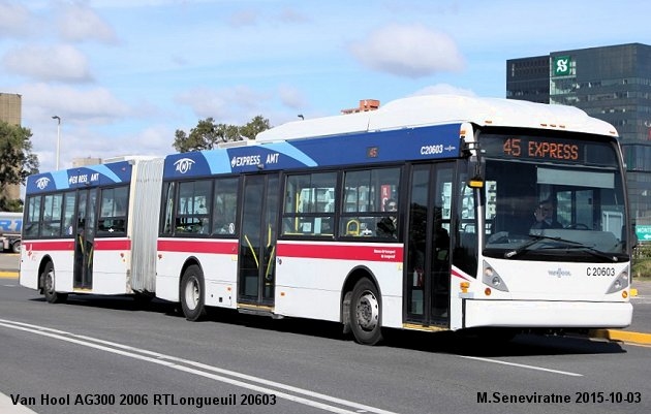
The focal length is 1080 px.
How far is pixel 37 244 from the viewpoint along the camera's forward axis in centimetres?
2752

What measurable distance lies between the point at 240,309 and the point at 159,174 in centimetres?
468

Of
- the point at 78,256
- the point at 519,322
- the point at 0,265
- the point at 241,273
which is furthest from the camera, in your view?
the point at 0,265

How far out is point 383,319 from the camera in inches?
614

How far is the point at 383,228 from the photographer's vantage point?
15.8m

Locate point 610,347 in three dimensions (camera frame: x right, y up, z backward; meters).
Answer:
(4.41, -2.18, -16.78)

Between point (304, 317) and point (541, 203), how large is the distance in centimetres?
490

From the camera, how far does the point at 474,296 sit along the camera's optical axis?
14.0 meters

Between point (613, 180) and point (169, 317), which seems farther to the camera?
point (169, 317)

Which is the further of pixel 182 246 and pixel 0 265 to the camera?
pixel 0 265

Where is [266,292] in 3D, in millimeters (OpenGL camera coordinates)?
(-1016, -1467, -18531)

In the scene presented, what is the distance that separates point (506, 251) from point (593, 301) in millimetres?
1536

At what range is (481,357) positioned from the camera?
14.6 meters

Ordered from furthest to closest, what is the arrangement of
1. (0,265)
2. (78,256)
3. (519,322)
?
(0,265) → (78,256) → (519,322)

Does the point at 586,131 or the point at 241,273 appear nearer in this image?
the point at 586,131

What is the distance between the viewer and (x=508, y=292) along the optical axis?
14109mm

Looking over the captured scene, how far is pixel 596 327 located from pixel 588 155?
2369 millimetres

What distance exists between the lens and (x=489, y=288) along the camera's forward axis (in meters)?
14.0

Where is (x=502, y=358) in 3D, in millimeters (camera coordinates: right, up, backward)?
(2379, -2039, -14547)

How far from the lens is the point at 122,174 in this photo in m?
24.2

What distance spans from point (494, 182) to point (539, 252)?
43.8 inches

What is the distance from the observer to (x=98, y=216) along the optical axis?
24.9 m

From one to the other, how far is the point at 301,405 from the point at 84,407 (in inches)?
78.2
